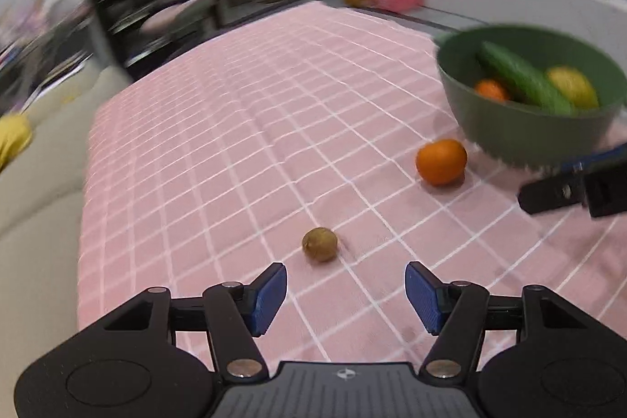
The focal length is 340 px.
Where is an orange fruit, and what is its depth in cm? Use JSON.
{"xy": [440, 161], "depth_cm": 27.1}
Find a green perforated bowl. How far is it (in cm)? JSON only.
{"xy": [519, 134], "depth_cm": 23.2}
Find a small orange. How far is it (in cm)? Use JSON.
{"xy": [485, 85], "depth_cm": 31.5}
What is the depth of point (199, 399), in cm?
4.9
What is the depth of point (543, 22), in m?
1.25
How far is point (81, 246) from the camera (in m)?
0.35
